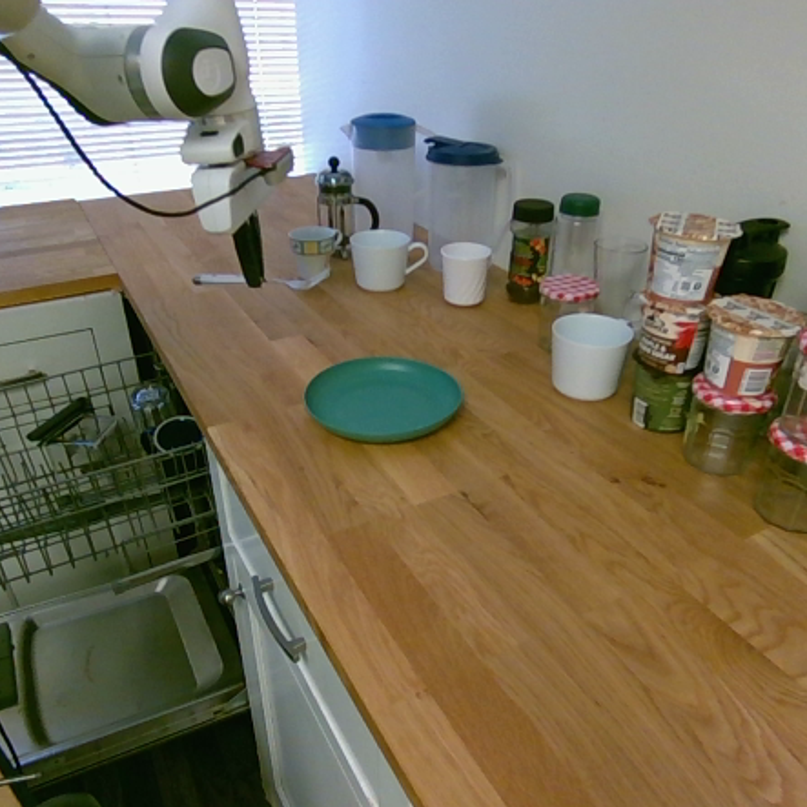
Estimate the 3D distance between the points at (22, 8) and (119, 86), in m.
0.186
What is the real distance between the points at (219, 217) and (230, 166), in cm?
5.9
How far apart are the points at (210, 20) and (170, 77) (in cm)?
10.1
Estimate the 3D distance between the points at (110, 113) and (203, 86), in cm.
11.7
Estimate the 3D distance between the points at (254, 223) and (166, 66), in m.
0.245
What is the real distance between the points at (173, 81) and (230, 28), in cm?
12.3
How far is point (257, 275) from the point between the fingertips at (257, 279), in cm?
1.7
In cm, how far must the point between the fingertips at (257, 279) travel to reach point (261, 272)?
1.9
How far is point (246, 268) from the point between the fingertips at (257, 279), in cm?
2.7
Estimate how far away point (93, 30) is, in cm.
74.5
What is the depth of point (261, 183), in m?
0.939
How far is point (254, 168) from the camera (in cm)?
92.0
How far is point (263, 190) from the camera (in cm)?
94.6
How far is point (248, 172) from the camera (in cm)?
90.0
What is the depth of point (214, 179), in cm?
81.1
